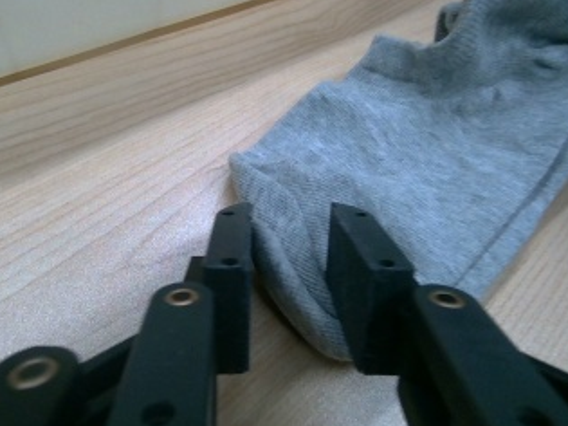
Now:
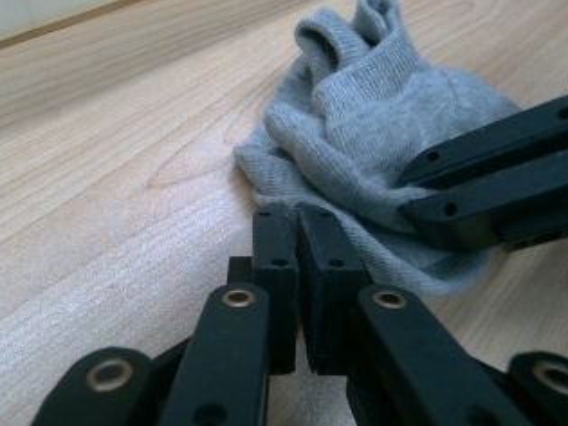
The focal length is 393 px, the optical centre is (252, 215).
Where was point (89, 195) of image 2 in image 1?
[57, 275]
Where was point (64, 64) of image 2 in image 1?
[46, 113]
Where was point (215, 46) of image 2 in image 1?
[213, 97]
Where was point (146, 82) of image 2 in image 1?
[135, 138]
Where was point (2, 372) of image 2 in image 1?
out of view
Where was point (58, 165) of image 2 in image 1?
[26, 236]
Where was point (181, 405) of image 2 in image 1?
on the gripper
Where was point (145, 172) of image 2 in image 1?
[123, 248]
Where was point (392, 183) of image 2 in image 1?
moved
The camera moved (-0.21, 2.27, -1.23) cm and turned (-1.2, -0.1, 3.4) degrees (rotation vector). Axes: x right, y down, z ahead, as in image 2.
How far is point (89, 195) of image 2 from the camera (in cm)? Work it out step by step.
Match in image 1: (57, 275)
Lens distortion: small
Without the rotation = (57, 275) rotated by (1.2, 0.1, -3.4) degrees = (62, 278)
Shift in y = 278 − 195 = 83 px
Pixels from centre = 278 − 215 = 63 px
Depth = (focal length × move down − pixels from centre × move ahead) ÷ shift = (393 × 2.27 − 63 × (-1.23)) ÷ 83 = (892.11 − (-77.49)) ÷ 83 = 969.6 ÷ 83 = 11.7 cm
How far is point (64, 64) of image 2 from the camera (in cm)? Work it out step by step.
Match in image 1: (46, 113)
Lens distortion: small
Without the rotation = (46, 113) rotated by (1.2, 0.1, -3.4) degrees = (40, 117)
Shift in y = 117 − 64 = 53 px
Pixels from centre = 117 − 215 = -98 px
Depth = (focal length × move down − pixels from centre × move ahead) ÷ shift = (393 × 2.27 − (-98) × (-1.23)) ÷ 53 = (892.11 − 120.54) ÷ 53 = 771.57 ÷ 53 = 14.6 cm
